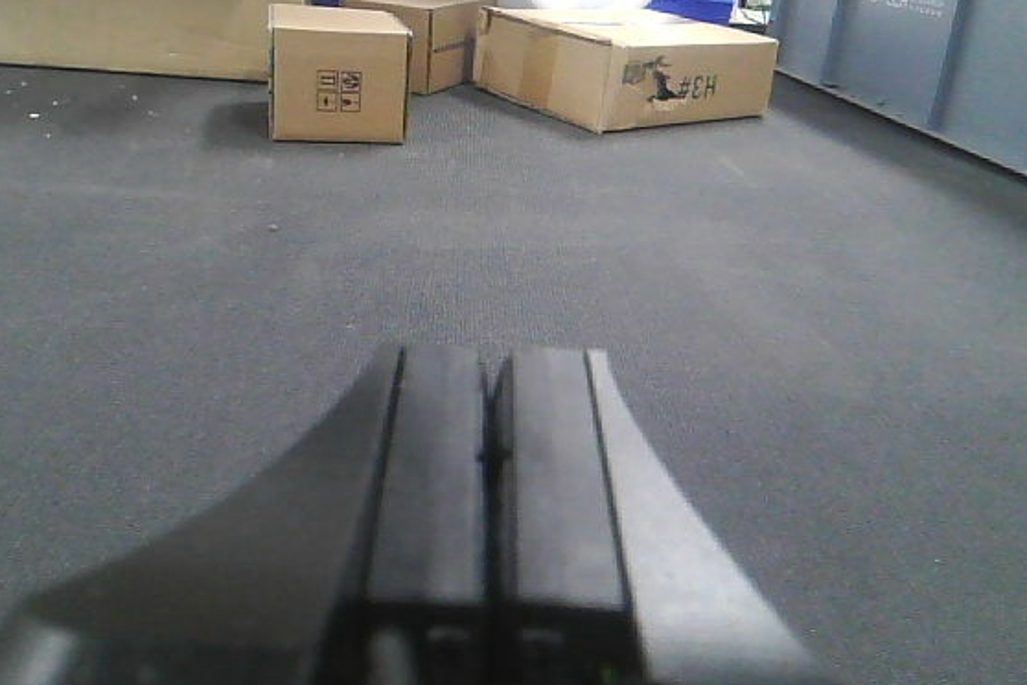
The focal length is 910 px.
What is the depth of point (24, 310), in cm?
44.5
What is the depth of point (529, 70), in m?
0.942
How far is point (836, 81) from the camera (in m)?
1.105
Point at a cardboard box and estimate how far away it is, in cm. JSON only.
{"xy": [600, 70], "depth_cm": 86.6}
